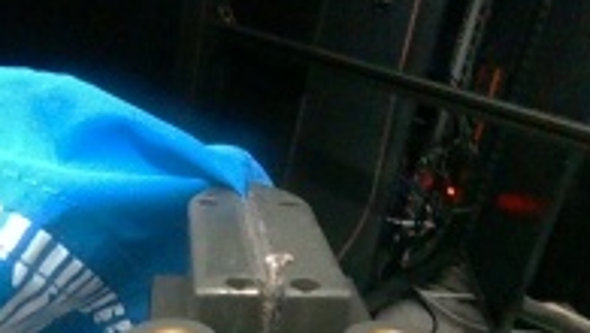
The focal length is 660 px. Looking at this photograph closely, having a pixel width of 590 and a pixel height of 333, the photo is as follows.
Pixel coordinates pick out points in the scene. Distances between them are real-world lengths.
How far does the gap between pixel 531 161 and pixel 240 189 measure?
176.2 cm

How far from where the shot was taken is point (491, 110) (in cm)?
116.3

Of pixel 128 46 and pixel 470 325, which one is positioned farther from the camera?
pixel 470 325

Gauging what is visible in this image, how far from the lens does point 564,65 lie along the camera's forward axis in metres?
1.832

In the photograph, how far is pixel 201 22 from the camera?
1.545 metres

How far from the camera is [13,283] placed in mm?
90

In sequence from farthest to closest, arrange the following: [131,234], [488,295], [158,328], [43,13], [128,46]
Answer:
[488,295] → [128,46] → [43,13] → [131,234] → [158,328]

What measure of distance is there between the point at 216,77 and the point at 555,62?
0.910 meters

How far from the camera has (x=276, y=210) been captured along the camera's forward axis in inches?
4.74

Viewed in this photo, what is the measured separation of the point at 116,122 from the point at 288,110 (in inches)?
55.66

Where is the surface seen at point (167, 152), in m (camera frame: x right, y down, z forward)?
(-0.027, -0.003, 0.135)

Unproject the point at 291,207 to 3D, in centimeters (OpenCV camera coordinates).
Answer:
(-0.1, 0.8, 12.3)

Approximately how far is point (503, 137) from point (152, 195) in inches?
78.24

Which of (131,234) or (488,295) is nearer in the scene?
(131,234)

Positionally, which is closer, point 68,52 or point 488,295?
point 68,52

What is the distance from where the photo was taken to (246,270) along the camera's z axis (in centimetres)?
8.8

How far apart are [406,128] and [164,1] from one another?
24.26 inches

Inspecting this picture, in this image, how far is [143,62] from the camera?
60.38 inches

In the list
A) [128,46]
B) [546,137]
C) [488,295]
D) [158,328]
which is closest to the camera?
[158,328]

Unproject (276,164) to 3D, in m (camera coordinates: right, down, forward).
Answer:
(-0.049, -0.002, 1.590)

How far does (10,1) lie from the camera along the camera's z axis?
47.84 inches

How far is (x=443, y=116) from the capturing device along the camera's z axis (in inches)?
83.82
